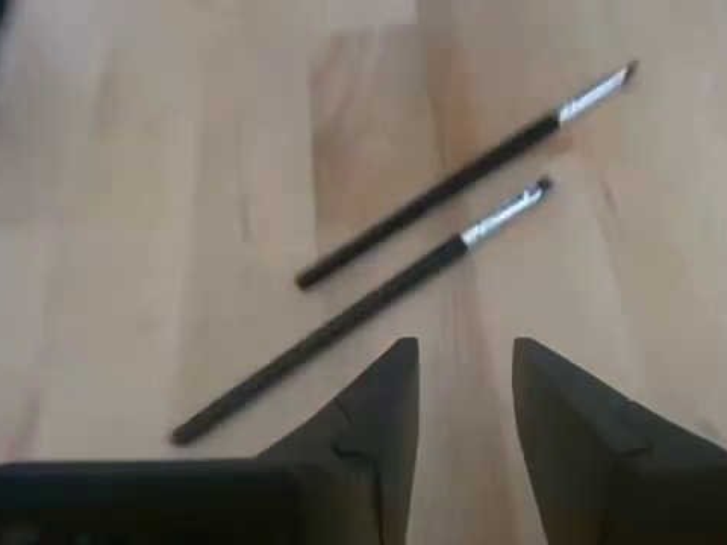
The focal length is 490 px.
> If a scanner swept across the photo starting from its right edge, which would it reach first, the silver ferrule at pixel (489, 226) or the thin dark brush handle at pixel (237, 398)?
a: the thin dark brush handle b: the silver ferrule
b
> If the silver ferrule at pixel (489, 226) and the thin dark brush handle at pixel (237, 398) exchange spots in this image, where does the thin dark brush handle at pixel (237, 398) sit relative to the silver ferrule at pixel (489, 226), right or left?
a: left b: right
b
